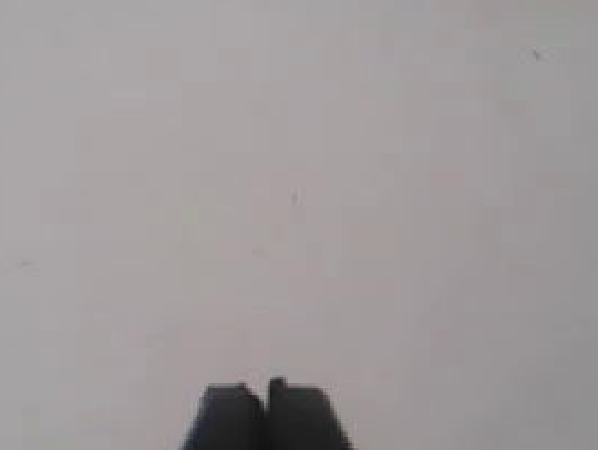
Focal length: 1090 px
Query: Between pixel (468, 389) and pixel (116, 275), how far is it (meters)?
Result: 0.11
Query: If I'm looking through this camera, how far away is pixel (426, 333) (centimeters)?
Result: 31
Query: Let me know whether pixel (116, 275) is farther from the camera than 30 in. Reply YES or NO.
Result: NO
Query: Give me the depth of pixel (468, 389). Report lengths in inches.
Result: 12
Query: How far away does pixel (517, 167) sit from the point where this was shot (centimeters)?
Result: 37
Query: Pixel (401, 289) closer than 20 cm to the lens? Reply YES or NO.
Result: NO
